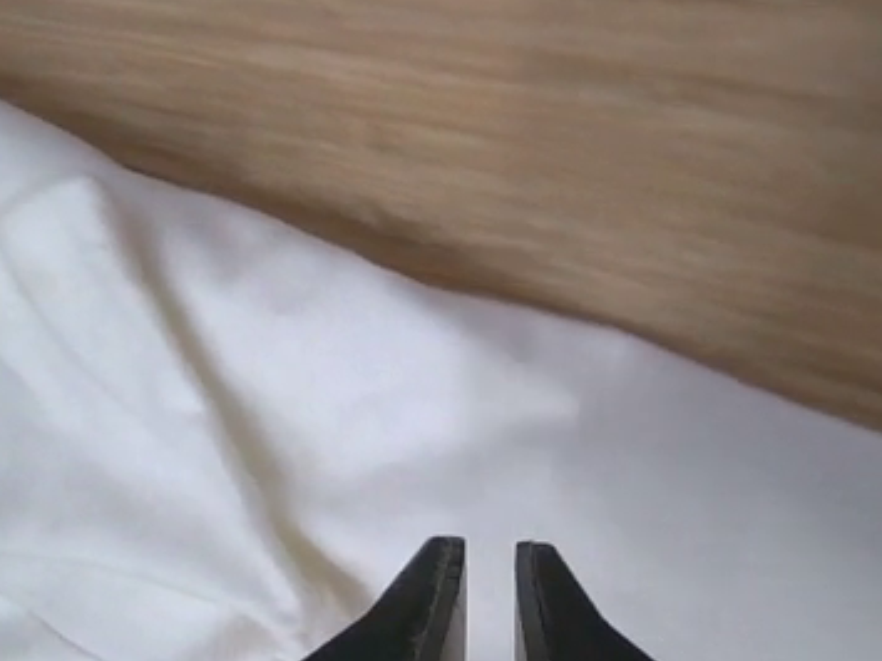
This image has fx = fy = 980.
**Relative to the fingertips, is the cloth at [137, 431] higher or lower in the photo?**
Higher.

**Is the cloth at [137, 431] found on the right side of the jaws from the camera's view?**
Nope.

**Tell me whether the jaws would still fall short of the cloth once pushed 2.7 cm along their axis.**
Yep.

